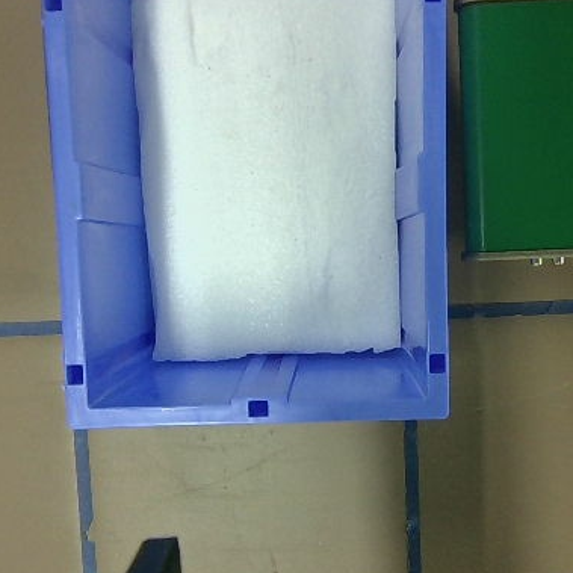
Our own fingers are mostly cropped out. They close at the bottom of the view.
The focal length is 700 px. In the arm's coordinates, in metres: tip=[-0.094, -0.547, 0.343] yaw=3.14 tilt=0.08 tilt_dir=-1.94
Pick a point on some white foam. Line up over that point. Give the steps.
White foam: at (265, 61)
Going straight down, the gripper lands at: (350, 388)
Gap right in the picture: about -0.047 m
Gap up in the picture: about 0.204 m
Picture right, in the arm's axes = (cos(yaw), sin(yaw)) = (cos(3.14), sin(3.14)) = (-1.000, 0.002)
Picture up, in the arm's axes = (-sin(yaw), cos(yaw)) = (-0.002, -1.000)
Move = gap right * picture right + gap up * picture up = -0.047 * (-1.000, 0.002) + 0.204 * (-0.002, -1.000) = (0.047, -0.204) m
Goal = tip + move = (-0.094, -0.547) + (0.047, -0.204) = (-0.047, -0.751) m
Distance to move = sqrt(0.047^2 + (-0.204)^2) = 0.209 m
Lined up already (within 0.02 m)? 0.209 >= 0.02, so no
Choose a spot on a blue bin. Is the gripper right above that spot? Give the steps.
Blue bin: at (117, 389)
Going straight down, the gripper lands at: (350, 388)
Gap right in the picture: about -0.134 m
Gap up in the picture: about 0.001 m
Picture right, in the arm's axes = (cos(yaw), sin(yaw)) = (cos(3.14), sin(3.14)) = (-1.000, 0.002)
Picture up, in the arm's axes = (-sin(yaw), cos(yaw)) = (-0.002, -1.000)
Move = gap right * picture right + gap up * picture up = -0.134 * (-1.000, 0.002) + 0.001 * (-0.002, -1.000) = (0.134, -0.001) m
Goal = tip + move = (-0.094, -0.547) + (0.134, -0.001) = (0.040, -0.548) m
Distance to move = sqrt(0.134^2 + (-0.001)^2) = 0.134 m
Lined up (within 0.02 m)? 0.134 >= 0.02, so no
